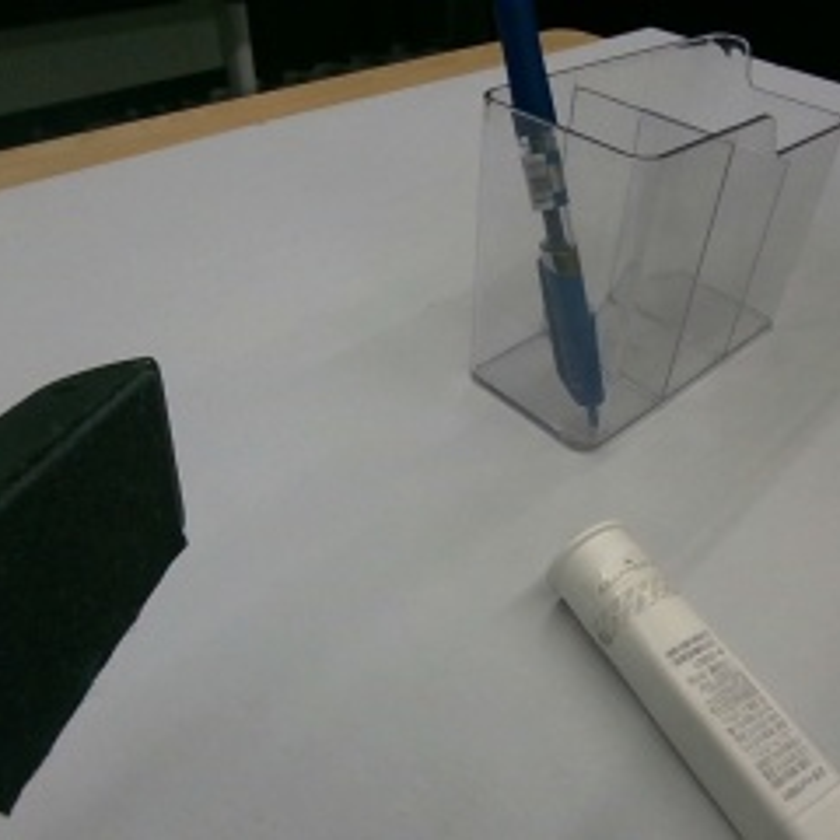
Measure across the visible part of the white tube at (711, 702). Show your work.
Actual size ≈ 2.3 cm
Edge pixels: (670, 737), (747, 672)
Apparent size = √((747 − 670)² + (737 − 672)²) = 101 px
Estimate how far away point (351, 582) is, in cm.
21.3
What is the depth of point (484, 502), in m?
0.239
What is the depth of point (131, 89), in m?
1.649
